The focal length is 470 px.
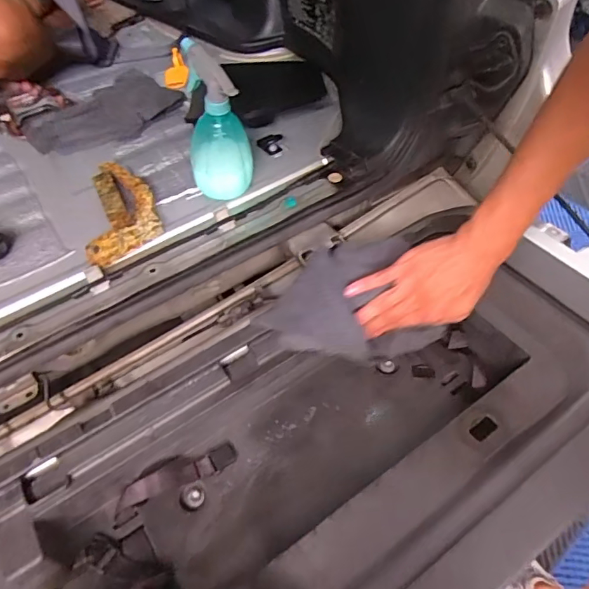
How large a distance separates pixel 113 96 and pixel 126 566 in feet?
2.183

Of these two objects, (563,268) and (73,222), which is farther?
(73,222)

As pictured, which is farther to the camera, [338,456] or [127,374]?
[127,374]

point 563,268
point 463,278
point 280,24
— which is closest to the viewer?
point 463,278

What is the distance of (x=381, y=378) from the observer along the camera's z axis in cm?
55.4

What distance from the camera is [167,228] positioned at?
25.32 inches

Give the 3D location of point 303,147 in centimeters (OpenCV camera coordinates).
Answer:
(1.4, -23.4, 74.5)

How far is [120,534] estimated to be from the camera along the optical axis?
457 mm

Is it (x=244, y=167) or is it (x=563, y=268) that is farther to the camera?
(x=244, y=167)

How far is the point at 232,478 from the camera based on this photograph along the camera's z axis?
1.597 ft

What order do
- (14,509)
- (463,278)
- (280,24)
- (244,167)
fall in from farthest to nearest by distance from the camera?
(280,24)
(244,167)
(463,278)
(14,509)

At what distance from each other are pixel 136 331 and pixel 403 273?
381mm

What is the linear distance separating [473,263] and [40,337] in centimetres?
48.8

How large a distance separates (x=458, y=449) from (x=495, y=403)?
0.211 ft

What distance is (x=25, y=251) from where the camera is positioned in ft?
2.031

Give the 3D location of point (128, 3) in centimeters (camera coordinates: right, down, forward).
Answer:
(-37.7, -66.2, 106.3)

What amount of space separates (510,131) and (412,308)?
30.9cm

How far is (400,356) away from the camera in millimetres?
565

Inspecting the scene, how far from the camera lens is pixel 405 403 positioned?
0.532 meters

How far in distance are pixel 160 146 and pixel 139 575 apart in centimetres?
60.9

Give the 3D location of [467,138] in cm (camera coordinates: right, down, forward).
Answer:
(25.8, -23.3, 69.8)

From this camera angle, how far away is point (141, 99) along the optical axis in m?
0.765

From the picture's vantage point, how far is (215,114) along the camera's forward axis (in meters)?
0.587
